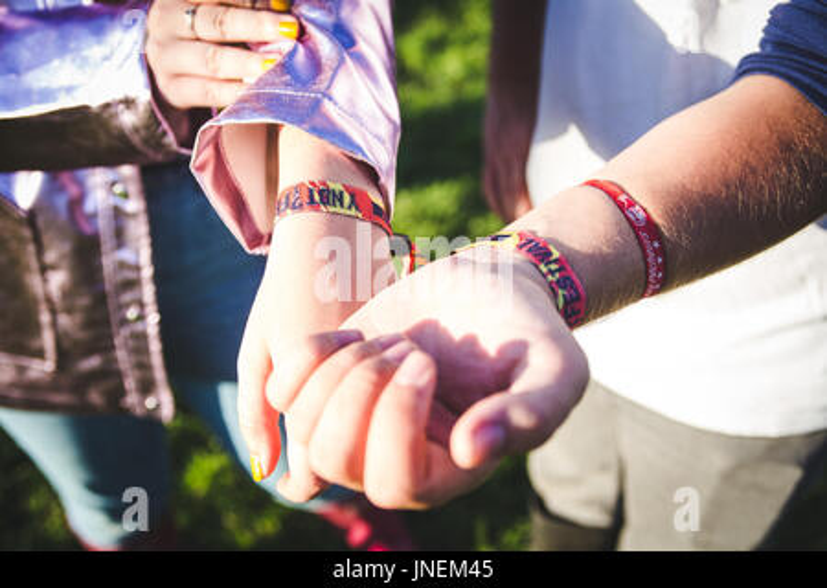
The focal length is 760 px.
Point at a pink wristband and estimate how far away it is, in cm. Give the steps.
Location: (640, 232)
Edge pixels: (607, 180), (662, 287)
Size in the image = √((662 − 607)² + (287 − 180)²) = 120 px
Physical size ≈ 6.2 cm
Distance = focal length × physical size ÷ size in the image = 760 × 6.2 ÷ 120 = 39.3 cm
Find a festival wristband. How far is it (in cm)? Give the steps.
Location: (548, 271)
Edge pixels: (495, 234), (585, 307)
Size in the image = √((585 − 495)² + (307 − 234)²) = 116 px
Physical size ≈ 5.8 cm
Distance = focal length × physical size ÷ size in the image = 760 × 5.8 ÷ 116 = 38.0 cm
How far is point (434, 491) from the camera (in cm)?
34.0
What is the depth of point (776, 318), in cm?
51.9
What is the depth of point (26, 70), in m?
0.463
